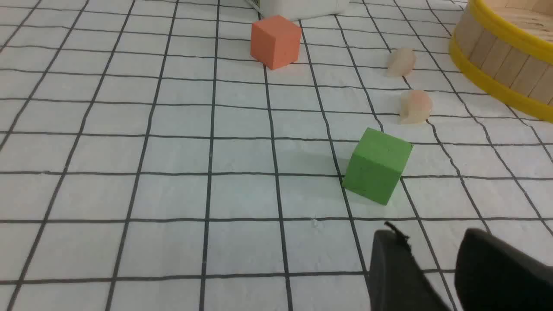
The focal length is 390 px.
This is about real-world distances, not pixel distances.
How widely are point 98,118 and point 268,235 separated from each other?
16.7 cm

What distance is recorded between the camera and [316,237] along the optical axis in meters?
0.249

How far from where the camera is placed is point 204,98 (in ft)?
1.113

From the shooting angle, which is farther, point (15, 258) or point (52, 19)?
point (52, 19)

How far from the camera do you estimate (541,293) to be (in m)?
0.086

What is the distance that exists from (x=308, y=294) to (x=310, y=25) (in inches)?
13.38

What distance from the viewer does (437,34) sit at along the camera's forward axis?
0.485 metres

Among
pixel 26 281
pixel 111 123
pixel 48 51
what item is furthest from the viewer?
pixel 48 51

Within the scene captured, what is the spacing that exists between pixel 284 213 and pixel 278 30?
7.63 inches

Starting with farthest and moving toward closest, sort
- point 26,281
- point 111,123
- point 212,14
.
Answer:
point 212,14 → point 111,123 → point 26,281

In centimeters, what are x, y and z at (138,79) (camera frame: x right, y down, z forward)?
(-12.5, -7.2, 34.8)

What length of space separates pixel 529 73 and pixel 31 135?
42.6 centimetres

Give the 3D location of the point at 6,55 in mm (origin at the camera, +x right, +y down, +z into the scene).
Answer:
(-245, -95, 352)

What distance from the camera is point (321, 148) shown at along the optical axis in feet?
1.019

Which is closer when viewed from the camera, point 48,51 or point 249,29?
point 48,51

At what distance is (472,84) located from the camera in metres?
0.409

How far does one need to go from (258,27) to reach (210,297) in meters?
0.258

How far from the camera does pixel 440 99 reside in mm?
382

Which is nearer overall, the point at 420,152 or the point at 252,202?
the point at 252,202

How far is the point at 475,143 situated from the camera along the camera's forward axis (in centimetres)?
33.8

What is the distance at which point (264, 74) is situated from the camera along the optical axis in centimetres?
37.7

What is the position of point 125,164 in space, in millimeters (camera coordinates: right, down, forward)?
(-107, 3, 274)

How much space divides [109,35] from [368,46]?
0.902 feet
